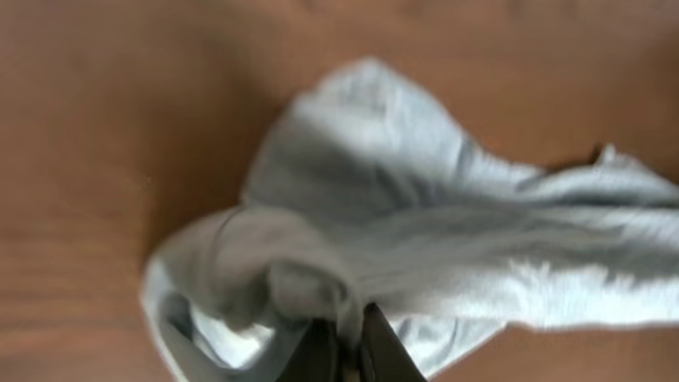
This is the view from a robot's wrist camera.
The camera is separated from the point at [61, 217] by 9.2 inches.
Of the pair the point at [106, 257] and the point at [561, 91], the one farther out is the point at [561, 91].
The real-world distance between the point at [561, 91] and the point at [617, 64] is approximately 4.6 inches.
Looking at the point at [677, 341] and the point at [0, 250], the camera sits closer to the point at [0, 250].
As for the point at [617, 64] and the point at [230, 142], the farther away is the point at [617, 64].
